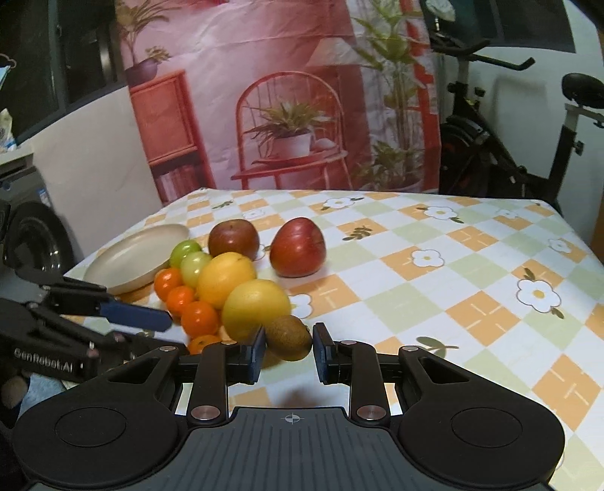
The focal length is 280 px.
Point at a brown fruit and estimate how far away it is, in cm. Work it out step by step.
Pixel: (231, 236)
Endpoints: (209, 236), (259, 240)
Apparent size = √((259 − 209)² + (240 − 236)²) = 50 px
Real size ≈ 6.1 cm
Depth = focal length × real size / apparent size = 280 × 6.1 / 50 = 34.2 cm
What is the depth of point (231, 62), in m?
0.774
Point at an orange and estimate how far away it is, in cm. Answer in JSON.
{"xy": [200, 319], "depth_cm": 24.1}
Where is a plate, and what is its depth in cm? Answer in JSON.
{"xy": [131, 263], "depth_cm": 42.2}
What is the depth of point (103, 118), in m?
0.957
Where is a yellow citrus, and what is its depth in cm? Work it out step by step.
Pixel: (229, 270)
Endpoints: (200, 299), (246, 257)
Apparent size = √((246 − 200)² + (299 − 257)²) = 62 px
Real size ≈ 6.2 cm
Depth = focal length × real size / apparent size = 280 × 6.2 / 62 = 28.0 cm
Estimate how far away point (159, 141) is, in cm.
83.8
